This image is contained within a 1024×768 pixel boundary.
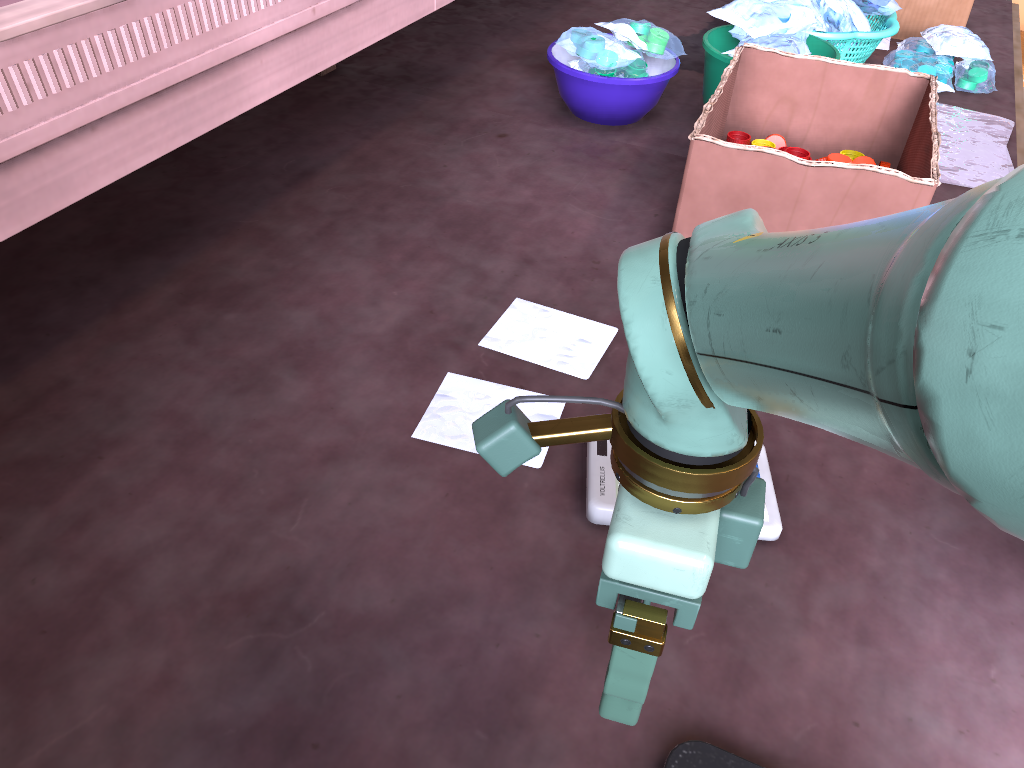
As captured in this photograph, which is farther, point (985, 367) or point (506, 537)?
point (506, 537)

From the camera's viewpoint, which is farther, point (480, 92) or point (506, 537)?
point (480, 92)

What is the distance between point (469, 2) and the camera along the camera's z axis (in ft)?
5.283

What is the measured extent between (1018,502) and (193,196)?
3.218 ft

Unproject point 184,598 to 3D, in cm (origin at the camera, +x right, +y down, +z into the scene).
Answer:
(-21.8, 14.3, 56.4)

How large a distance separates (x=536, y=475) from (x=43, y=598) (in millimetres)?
353

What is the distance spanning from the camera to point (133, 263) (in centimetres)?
86.6

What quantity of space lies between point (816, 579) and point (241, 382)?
49.1 cm

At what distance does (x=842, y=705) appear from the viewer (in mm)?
531

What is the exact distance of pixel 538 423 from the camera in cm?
39.9

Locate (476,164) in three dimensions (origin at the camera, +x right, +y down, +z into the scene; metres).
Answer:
(-0.045, -0.281, 1.084)

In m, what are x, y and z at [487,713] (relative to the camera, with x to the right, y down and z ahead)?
(-0.015, 0.200, 0.514)

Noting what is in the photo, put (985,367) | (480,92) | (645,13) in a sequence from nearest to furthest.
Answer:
(985,367), (480,92), (645,13)

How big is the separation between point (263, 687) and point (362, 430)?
0.233m

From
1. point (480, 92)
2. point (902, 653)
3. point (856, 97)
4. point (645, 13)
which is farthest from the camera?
point (645, 13)

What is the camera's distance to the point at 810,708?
0.529 m

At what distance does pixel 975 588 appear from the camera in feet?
1.994

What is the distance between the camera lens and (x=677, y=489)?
0.370 m

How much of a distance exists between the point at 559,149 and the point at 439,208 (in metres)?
0.232

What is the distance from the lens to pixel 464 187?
1.034 metres

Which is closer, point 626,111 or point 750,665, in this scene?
point 750,665

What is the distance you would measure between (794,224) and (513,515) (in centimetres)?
44.2

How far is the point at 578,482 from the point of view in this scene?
0.666 m
